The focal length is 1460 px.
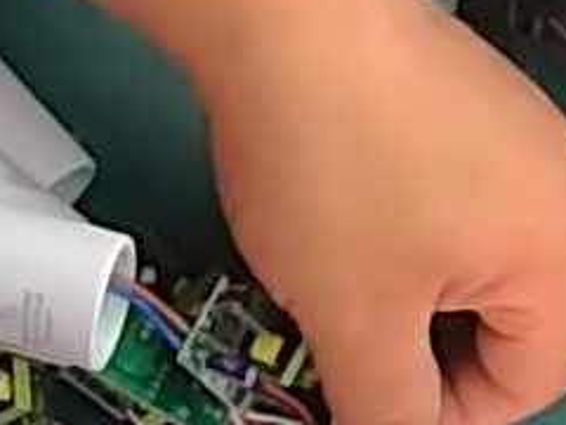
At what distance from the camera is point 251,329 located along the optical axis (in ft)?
1.04

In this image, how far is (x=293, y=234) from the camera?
0.29 metres

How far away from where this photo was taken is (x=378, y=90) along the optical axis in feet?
0.92

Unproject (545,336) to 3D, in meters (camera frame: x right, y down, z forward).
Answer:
(0.054, 0.026, 0.312)

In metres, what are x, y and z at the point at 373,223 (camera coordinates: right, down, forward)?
(0.017, 0.002, 0.285)

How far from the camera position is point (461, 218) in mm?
284

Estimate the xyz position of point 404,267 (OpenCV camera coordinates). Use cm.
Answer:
(2.3, 1.1, 29.1)

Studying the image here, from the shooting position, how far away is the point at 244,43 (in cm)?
28.1

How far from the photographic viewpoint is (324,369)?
0.32 meters

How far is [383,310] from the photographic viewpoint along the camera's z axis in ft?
0.98

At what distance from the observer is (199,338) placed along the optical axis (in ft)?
1.01

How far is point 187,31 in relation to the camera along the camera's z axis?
288 millimetres
